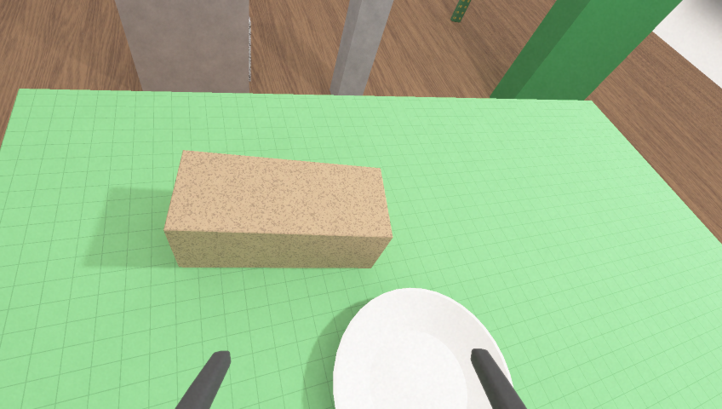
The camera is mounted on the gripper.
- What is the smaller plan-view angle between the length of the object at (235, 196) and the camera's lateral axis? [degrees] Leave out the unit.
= 6
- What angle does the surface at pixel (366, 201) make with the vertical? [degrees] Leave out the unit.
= 90
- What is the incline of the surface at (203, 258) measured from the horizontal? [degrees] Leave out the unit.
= 90
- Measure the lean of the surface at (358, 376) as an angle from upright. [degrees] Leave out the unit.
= 62
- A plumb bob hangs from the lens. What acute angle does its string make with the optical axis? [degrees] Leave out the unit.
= 38
